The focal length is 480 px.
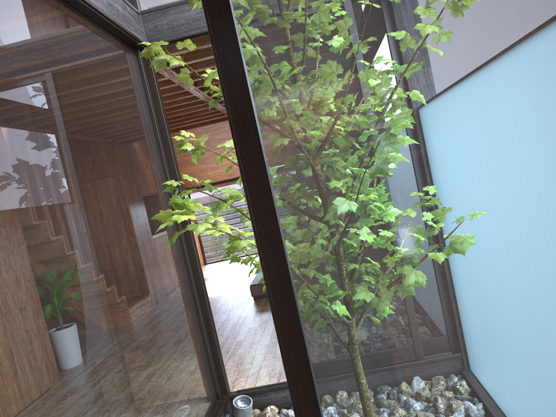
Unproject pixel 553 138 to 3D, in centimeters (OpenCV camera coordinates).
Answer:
(50, -13, 89)

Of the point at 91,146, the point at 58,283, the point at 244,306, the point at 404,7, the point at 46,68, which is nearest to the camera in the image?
the point at 404,7

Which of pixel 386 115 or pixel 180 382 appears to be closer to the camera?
pixel 386 115

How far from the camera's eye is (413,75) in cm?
90

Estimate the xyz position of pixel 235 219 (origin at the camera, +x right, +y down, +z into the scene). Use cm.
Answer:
(-99, 15, 948)

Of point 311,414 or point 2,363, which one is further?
point 2,363

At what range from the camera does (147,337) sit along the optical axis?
2.25m

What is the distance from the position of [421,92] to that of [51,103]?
4.92 feet

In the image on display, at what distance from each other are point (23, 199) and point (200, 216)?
8.02 m

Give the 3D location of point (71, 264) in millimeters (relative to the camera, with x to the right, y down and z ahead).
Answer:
(-775, 191, 1741)

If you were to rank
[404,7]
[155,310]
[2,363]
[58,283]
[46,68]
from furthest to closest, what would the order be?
1. [155,310]
2. [46,68]
3. [58,283]
4. [2,363]
5. [404,7]

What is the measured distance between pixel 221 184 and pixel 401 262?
8.66 m

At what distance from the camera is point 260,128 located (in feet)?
3.04

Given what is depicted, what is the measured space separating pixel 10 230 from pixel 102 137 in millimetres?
877

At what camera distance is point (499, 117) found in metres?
0.89

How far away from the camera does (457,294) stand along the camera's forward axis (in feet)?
3.04

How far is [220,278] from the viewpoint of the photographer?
7.65 m

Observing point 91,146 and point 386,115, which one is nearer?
point 386,115

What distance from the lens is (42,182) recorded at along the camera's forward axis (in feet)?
5.47

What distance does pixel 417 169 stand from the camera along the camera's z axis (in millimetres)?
912

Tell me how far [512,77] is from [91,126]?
5.89 feet

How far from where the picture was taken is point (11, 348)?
135 cm

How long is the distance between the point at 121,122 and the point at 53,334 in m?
1.27
